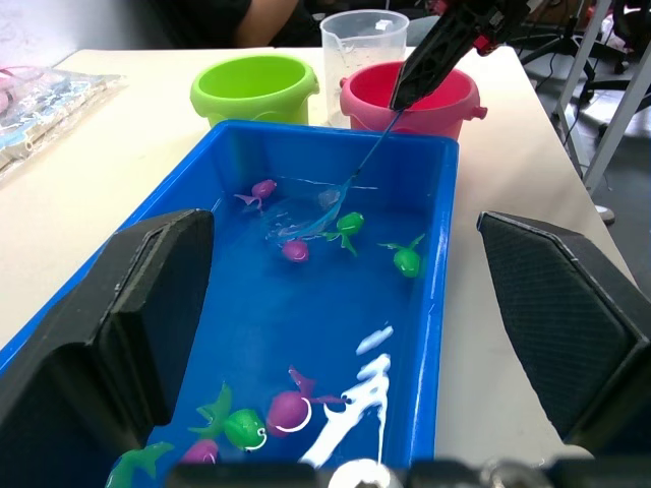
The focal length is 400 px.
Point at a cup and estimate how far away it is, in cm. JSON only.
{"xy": [268, 99], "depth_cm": 32.5}
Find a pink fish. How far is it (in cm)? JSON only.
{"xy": [290, 412], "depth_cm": 19.5}
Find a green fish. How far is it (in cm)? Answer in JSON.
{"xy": [405, 259], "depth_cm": 25.5}
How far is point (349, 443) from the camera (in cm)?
19.1
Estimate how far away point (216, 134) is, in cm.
30.9
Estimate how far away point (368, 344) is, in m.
0.232
